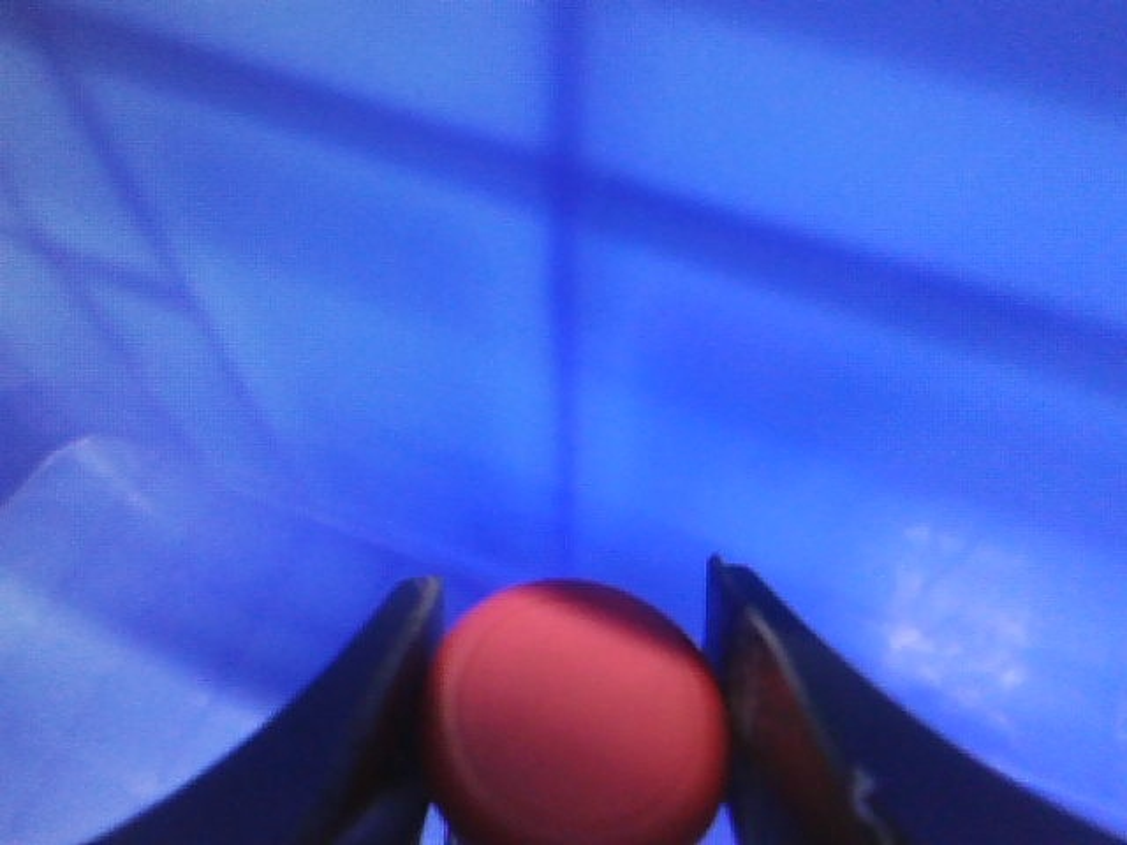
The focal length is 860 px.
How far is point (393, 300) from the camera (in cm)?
11.9
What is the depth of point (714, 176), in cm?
8.2
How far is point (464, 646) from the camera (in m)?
0.10
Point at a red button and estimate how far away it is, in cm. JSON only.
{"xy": [576, 729], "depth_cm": 9.6}
